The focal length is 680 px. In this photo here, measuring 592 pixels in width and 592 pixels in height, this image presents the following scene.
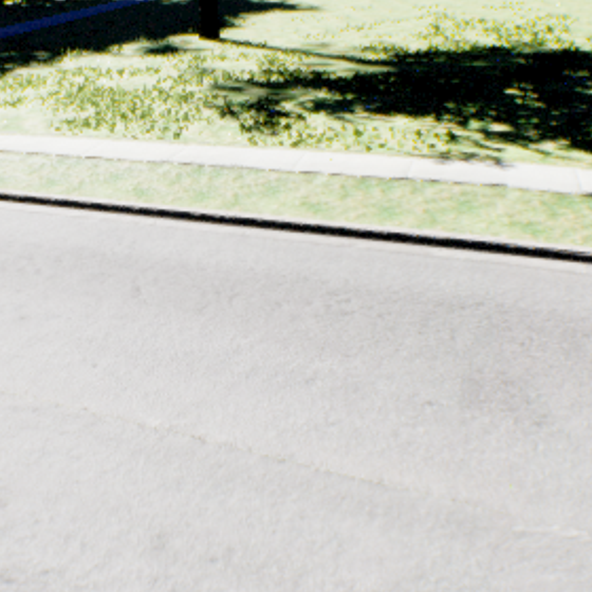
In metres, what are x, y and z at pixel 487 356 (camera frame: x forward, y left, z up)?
(6.68, -1.66, -0.52)

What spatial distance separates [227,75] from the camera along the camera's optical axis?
758 inches

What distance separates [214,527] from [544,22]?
88.5 feet

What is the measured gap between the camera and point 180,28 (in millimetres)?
29664

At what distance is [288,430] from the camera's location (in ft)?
18.3

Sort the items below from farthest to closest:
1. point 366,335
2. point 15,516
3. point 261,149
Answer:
point 261,149, point 366,335, point 15,516

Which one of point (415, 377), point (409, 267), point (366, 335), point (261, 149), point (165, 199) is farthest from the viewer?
point (261, 149)

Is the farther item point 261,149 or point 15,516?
point 261,149

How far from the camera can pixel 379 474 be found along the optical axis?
17.1 ft

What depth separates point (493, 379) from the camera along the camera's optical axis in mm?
6358

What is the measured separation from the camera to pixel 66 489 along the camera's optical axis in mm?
4827

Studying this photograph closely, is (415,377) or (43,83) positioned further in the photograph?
(43,83)

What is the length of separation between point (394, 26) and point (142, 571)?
26.8 meters

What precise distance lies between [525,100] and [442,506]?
12748 millimetres

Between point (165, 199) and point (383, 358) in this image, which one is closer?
point (383, 358)

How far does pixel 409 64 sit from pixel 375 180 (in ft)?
35.1

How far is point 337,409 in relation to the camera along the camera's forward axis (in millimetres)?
5864

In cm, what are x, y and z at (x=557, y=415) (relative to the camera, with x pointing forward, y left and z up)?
(597, -199, -92)

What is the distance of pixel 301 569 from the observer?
4418mm

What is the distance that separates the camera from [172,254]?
8.47 metres

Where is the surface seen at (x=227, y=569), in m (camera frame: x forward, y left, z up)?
(4.36, 0.46, -1.71)

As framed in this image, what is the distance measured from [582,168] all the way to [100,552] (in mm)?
9504

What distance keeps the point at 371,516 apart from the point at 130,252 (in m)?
4.93
